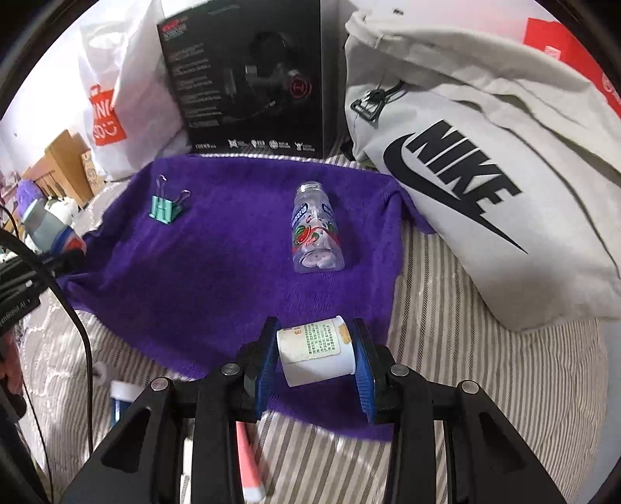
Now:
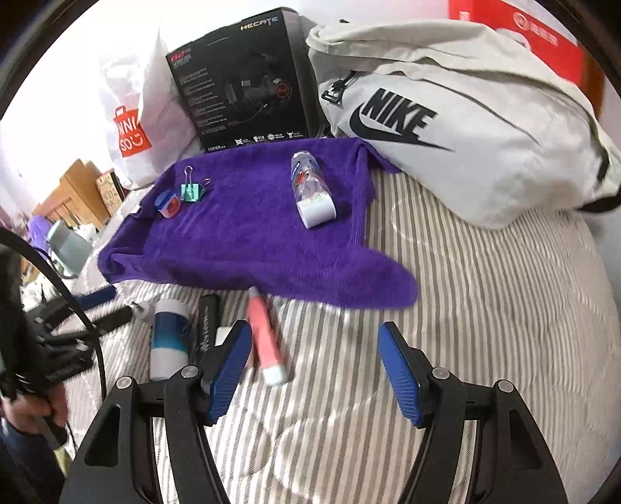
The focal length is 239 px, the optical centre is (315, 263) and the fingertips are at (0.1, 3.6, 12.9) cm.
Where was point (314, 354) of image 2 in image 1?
[298, 476]
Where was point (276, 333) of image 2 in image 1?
[254, 448]
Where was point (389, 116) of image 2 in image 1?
[448, 168]
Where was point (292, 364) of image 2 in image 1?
[272, 481]
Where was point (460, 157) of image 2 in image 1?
[531, 263]
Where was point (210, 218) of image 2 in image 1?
[181, 254]
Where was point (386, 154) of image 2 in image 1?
[426, 210]
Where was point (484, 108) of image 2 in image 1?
[579, 206]
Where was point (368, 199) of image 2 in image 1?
[393, 275]
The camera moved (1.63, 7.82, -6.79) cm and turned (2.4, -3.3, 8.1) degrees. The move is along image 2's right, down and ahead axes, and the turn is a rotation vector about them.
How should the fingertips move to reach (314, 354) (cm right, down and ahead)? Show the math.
Match in image 1: (298, 476)
Lens distortion: too large to triangulate
Estimated depth ≈ 17.5 cm
Right of the camera ≈ -0.1 cm
Down from the camera ≈ 7.0 cm
From the fingertips = (right, down, depth) − fingertips = (-0.1, 7.0, 17.5) − (0.1, 3.6, 12.9) = (-0.2, 3.4, 4.6) cm
Is that point where the fingertips would close? no
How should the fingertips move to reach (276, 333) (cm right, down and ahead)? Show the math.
Match in image 1: (254, 448)
Lens distortion: too large to triangulate
Estimated depth ≈ 19.0 cm
Right of the camera ≈ -3.2 cm
Down from the camera ≈ 5.7 cm
From the fingertips = (right, down, depth) − fingertips = (-3.2, 5.7, 19.0) − (0.1, 3.6, 12.9) = (-3.3, 2.1, 6.1) cm
Is that point where the fingertips would close? no
